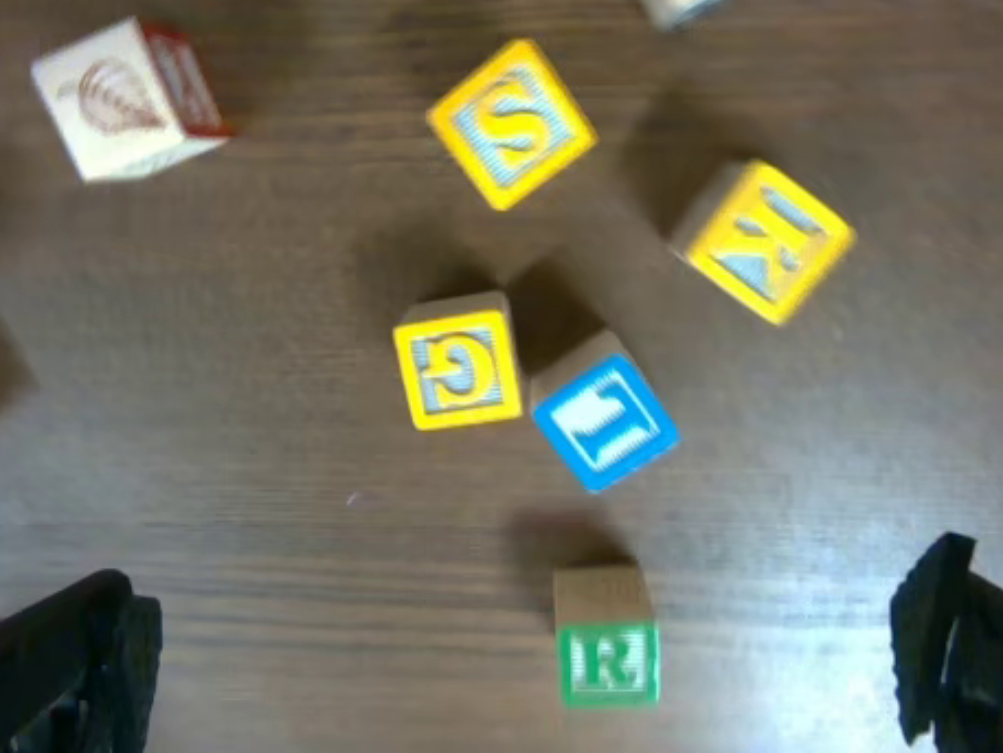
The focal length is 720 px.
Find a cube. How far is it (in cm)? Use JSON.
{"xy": [762, 238], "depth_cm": 17.9}
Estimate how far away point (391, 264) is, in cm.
21.6
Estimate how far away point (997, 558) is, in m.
0.231
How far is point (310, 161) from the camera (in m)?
0.209
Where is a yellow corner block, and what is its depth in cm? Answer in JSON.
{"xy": [455, 347], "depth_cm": 19.0}
